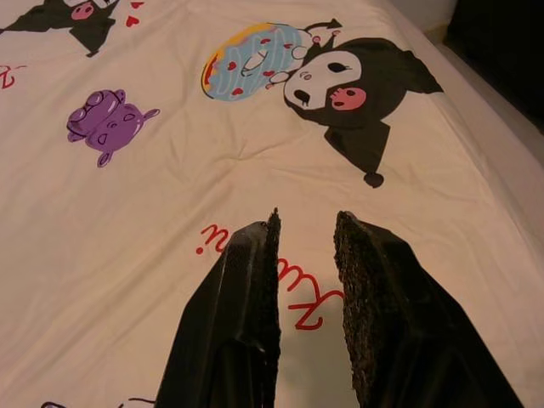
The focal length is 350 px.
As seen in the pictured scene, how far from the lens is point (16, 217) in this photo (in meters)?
0.330

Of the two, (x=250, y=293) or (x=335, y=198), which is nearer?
(x=250, y=293)

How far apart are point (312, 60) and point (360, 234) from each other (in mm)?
317

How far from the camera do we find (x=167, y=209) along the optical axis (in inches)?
12.22

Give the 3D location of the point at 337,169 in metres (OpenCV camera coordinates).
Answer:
(0.057, -0.027, 0.299)

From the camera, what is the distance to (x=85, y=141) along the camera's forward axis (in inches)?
14.34

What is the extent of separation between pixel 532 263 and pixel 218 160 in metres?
0.264

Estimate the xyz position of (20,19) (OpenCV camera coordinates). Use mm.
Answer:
(-361, -262, 498)

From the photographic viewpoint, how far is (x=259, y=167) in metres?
0.317

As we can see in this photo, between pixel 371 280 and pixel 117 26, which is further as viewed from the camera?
pixel 117 26

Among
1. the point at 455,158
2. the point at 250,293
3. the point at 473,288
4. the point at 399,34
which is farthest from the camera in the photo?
the point at 399,34

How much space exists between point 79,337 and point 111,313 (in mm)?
28

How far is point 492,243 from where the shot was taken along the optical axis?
24.7 cm

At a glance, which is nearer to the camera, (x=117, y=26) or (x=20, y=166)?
(x=20, y=166)

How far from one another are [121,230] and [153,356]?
0.114 metres

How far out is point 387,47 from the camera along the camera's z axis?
1.150 ft

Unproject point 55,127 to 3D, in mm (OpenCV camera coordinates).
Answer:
(-239, -81, 380)

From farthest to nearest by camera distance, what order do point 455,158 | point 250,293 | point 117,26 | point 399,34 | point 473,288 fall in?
point 117,26, point 399,34, point 455,158, point 473,288, point 250,293

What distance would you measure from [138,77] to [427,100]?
0.316 meters

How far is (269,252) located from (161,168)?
10.88 inches

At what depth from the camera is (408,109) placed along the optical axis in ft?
1.027

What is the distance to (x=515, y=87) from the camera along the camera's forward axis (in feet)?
2.710

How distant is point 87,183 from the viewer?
0.337m
